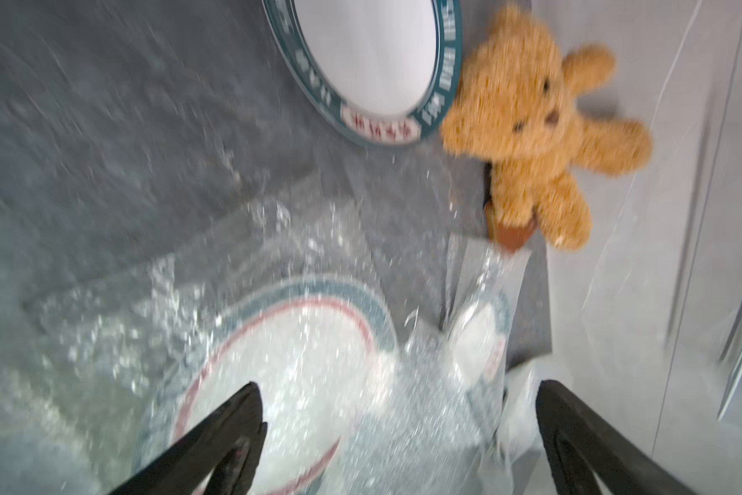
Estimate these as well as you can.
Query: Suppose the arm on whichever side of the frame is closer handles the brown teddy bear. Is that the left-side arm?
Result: no
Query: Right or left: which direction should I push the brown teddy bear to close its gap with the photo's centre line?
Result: left
